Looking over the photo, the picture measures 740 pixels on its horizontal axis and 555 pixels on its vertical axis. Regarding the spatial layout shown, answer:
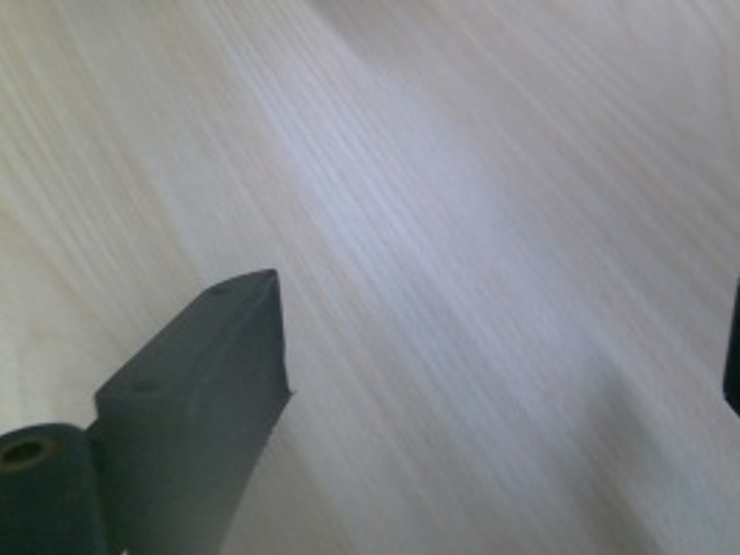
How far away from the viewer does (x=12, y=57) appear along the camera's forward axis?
0.173m

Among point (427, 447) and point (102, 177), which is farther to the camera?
point (102, 177)

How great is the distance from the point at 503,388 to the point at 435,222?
0.139ft

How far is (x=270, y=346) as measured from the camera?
0.097 meters

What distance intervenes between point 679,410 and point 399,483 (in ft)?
0.205

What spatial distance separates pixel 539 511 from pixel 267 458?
5.7 centimetres

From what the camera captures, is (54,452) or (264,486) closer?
(54,452)

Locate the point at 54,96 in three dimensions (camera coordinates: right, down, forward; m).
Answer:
(-0.080, -0.047, 0.167)

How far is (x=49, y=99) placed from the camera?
0.547ft

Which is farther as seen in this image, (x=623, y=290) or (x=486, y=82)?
(x=486, y=82)

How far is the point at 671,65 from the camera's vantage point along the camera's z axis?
0.155 m

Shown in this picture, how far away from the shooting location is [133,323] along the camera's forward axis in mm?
143

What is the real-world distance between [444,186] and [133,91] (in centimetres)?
8.5

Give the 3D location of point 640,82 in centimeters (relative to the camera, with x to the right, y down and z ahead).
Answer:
(7.2, -5.2, 15.4)

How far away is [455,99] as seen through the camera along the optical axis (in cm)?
15.8

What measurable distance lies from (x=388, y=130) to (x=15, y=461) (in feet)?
0.369

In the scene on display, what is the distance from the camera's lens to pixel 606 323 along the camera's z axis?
0.438ft

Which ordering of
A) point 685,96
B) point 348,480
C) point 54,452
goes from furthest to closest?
point 685,96, point 348,480, point 54,452

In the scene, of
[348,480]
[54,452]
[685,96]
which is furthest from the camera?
[685,96]

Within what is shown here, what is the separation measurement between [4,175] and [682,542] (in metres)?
0.176

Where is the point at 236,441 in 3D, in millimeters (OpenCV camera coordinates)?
(-17, 21, 82)

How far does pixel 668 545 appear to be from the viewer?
0.117 meters

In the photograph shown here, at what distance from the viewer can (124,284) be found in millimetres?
147
